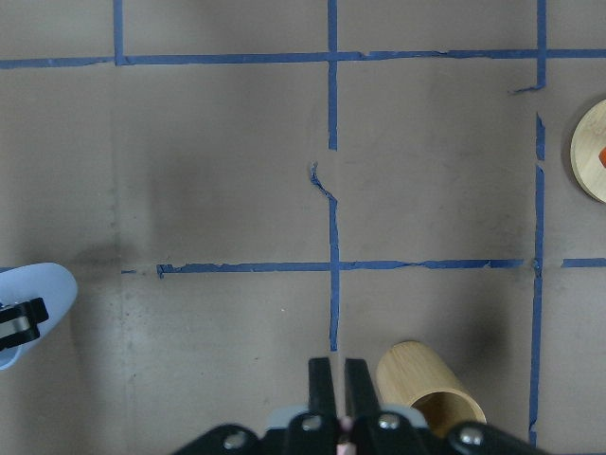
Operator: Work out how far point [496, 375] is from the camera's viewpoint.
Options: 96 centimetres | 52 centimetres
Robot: 52 centimetres
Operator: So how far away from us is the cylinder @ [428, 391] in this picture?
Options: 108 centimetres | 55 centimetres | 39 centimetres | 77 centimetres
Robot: 39 centimetres
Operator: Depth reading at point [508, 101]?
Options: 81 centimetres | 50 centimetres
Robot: 50 centimetres
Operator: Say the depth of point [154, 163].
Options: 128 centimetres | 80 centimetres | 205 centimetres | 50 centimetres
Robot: 50 centimetres
